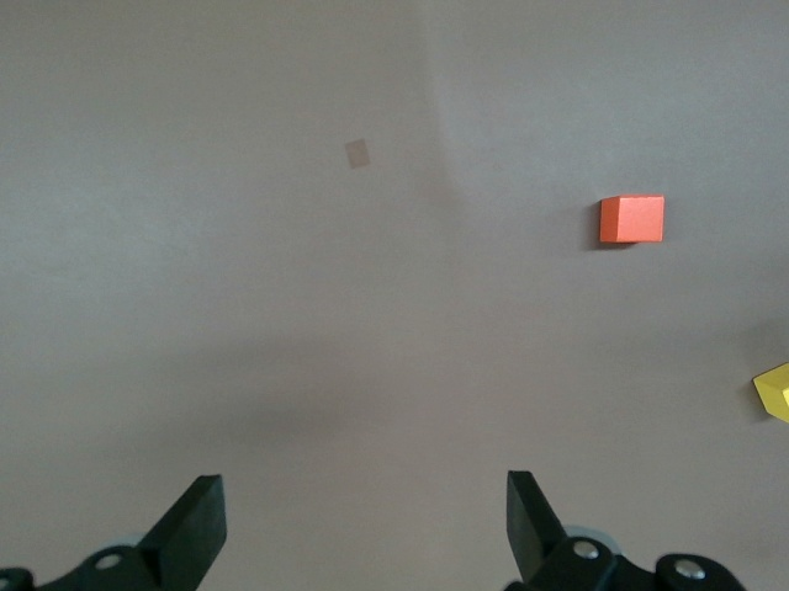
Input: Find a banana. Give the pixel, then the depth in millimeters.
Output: not in this picture
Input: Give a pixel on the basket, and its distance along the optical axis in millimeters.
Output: not visible
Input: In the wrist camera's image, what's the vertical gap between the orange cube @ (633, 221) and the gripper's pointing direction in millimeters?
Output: up 117
